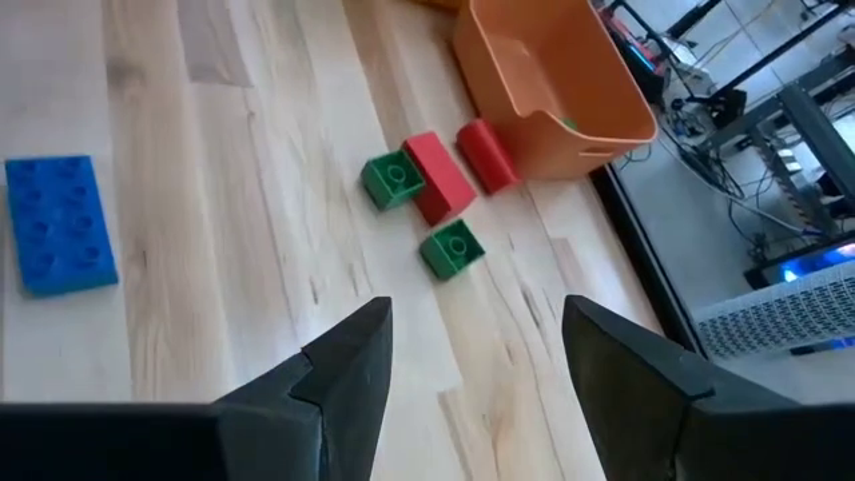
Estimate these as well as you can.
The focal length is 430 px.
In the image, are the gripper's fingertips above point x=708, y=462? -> yes
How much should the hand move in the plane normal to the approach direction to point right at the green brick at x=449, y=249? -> 0.1 cm left and 5.3 cm down
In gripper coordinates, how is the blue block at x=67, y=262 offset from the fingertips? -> 17.7 cm left, 2.0 cm down and 8.1 cm forward
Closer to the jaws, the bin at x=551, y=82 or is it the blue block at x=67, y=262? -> the blue block
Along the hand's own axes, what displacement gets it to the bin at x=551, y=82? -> 11.6 cm right, 5.4 cm up and 41.1 cm forward
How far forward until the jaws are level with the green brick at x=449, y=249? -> 18.1 cm
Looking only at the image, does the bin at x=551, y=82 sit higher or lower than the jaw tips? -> higher
